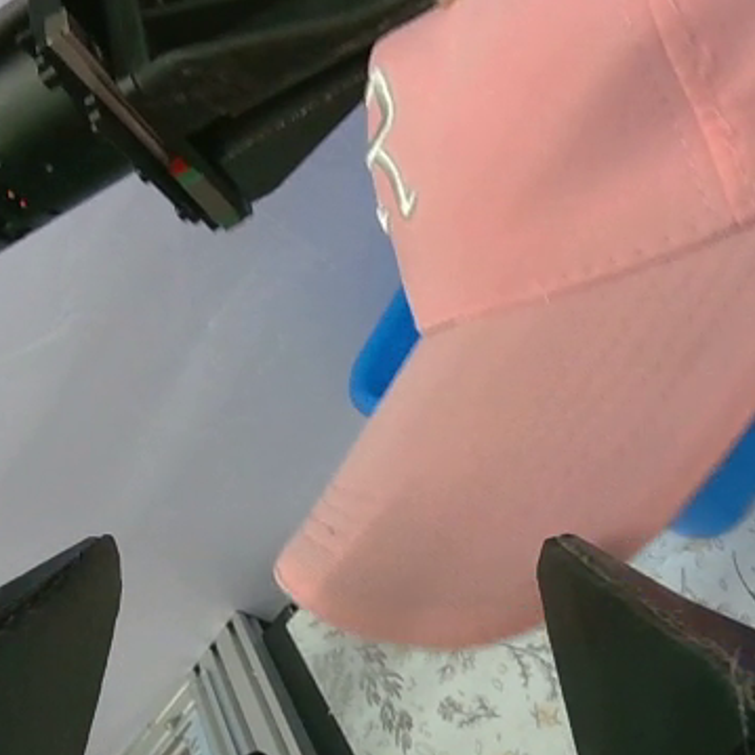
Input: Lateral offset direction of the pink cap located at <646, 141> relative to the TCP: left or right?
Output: right
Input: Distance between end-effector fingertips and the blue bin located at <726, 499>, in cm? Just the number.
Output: 42.2
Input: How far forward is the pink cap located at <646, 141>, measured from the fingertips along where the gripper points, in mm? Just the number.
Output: 63
